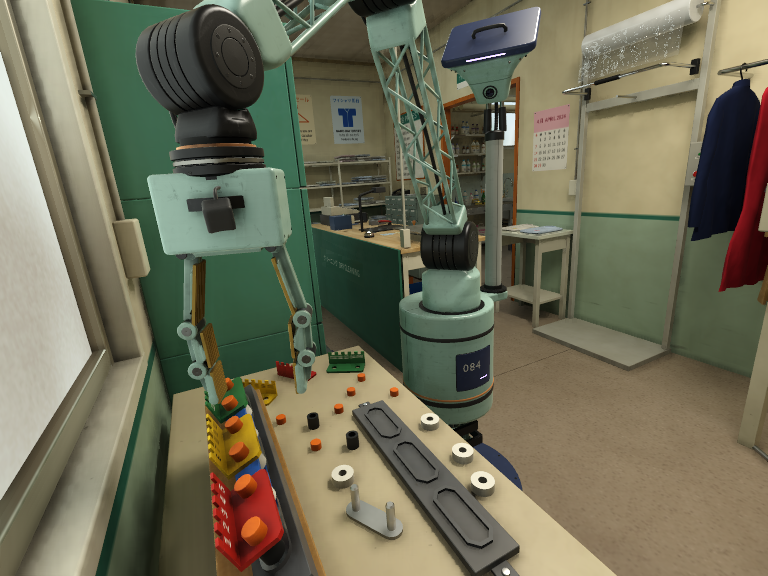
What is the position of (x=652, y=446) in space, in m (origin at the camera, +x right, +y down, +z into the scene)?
(1.282, 0.757, 1.800)

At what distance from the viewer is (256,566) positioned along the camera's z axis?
354 mm

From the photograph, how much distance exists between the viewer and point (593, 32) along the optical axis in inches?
108.63

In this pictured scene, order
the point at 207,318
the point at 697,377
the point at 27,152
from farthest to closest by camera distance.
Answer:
the point at 697,377
the point at 207,318
the point at 27,152

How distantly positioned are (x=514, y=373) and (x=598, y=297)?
3.809 ft

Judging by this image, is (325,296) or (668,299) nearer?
(668,299)

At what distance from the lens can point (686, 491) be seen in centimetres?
154.2

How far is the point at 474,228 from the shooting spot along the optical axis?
3.488ft

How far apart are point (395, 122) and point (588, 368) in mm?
2366

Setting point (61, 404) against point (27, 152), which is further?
point (27, 152)

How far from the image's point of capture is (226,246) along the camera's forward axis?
377 mm

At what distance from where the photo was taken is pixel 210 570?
1.541 feet

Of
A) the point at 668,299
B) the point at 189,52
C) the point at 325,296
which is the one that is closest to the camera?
the point at 189,52

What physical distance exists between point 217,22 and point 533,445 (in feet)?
6.683

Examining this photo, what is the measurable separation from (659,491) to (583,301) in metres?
1.921

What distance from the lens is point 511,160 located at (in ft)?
22.976

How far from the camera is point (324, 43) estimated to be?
15.076ft

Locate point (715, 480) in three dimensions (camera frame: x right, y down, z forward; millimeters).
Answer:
(1394, 809, 1585)

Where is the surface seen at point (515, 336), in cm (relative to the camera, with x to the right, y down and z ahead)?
(108.6, 40.1, 311.5)

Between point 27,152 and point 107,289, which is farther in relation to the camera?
point 107,289

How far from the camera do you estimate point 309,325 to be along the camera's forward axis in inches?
17.57

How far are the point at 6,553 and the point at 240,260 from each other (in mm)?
755

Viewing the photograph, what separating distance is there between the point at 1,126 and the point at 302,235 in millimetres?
628
